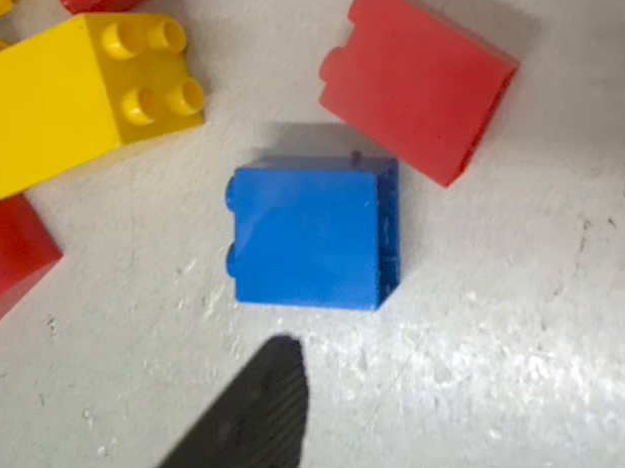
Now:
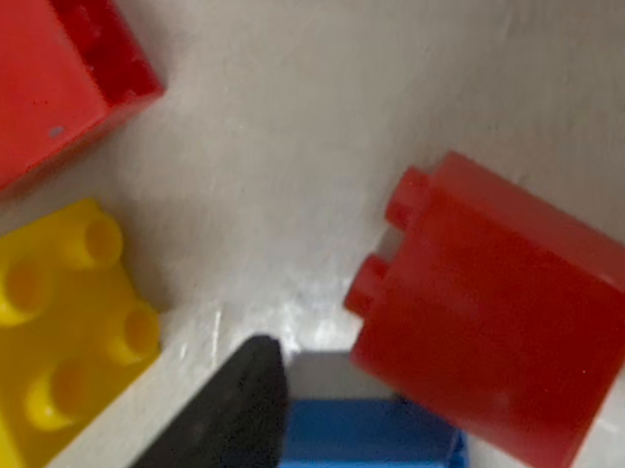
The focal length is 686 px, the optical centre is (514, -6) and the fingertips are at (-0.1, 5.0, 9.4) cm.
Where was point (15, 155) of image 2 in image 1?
out of view
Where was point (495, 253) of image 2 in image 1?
[412, 36]
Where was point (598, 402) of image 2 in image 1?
[477, 137]
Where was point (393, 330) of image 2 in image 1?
[346, 88]
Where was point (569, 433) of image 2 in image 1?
[457, 155]
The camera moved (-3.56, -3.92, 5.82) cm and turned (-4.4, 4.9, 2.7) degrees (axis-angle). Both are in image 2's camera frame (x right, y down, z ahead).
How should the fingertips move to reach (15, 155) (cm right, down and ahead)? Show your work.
Match in image 1: out of view, so can't triangulate
Depth by eye ≈ 11.2 cm
Right of the camera = (x − centre x) × depth / focal length = (15 − 514) × 11.2 / 686 = -8.1 cm
Down from the camera = (y − centre y) × depth / focal length = (155 − (-6)) × 11.2 / 686 = 2.6 cm
Offset = (right, down, depth) − fingertips = (-8.1, 2.6, 11.2) − (-0.1, 5.0, 9.4) = (-8.0, -2.4, 1.8) cm
Between the fingers? no
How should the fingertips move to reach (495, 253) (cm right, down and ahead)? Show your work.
Match in image 1: (412, 36)
Lens distortion: small
With the camera's turn undone = (412, 36) rotated by (4.4, -4.9, -2.7) degrees = (352, -10)
Parallax in y = -10 − 253 = -263 px
Pixels from centre = -10 − (-6) = -4 px
Depth = (focal length × move down − pixels from centre × move ahead) / parallax = (686 × (-3.92) − (-4) × 5.82) / (-263) = (-2689.12 − (-23.28)) / (-263) = -2665.84 / (-263) = 10.1 cm
Right of the camera ≈ -0.3 cm
Down from the camera ≈ 3.6 cm
Offset = (right, down, depth) − fingertips = (-0.3, 3.6, 10.1) − (-0.1, 5.0, 9.4) = (-0.2, -1.4, 0.7) cm
Between the fingers? maybe
